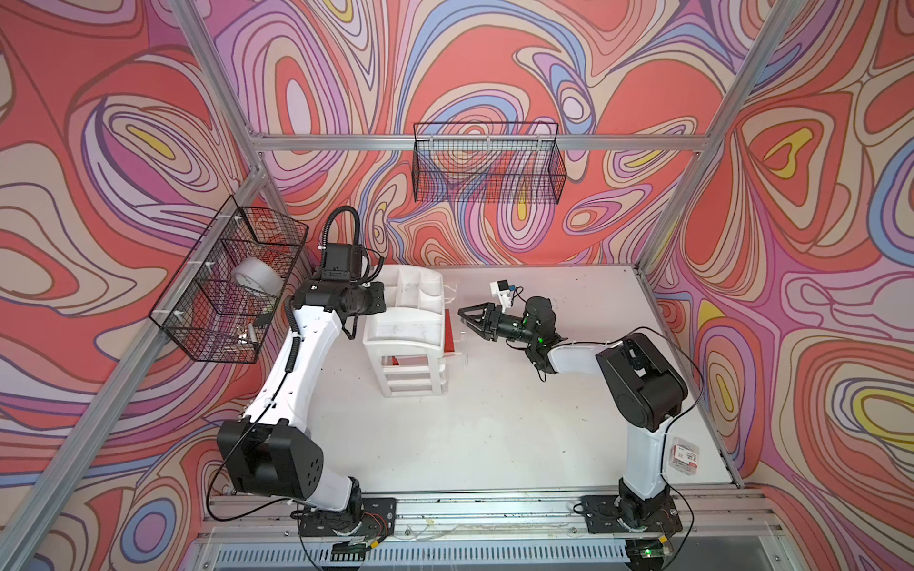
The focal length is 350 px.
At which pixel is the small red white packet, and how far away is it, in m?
(684, 455), 0.811 m
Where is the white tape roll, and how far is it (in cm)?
(255, 275), 74.9 cm
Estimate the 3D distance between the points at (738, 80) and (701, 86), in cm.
7.4
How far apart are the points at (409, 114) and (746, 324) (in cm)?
95.7
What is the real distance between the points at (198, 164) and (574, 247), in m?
1.074
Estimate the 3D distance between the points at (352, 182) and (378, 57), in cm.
33.5
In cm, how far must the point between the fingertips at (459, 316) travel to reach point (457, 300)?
9.2
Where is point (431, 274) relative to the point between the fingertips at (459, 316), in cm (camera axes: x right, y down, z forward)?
-7.0, -10.6, 2.1
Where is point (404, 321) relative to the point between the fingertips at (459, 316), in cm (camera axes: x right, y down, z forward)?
-13.1, 1.1, -3.2
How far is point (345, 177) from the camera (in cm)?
101.0
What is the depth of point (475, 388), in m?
0.933
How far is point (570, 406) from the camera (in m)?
0.907
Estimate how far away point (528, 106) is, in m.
0.877
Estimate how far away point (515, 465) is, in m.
0.825
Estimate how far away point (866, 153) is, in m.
0.570
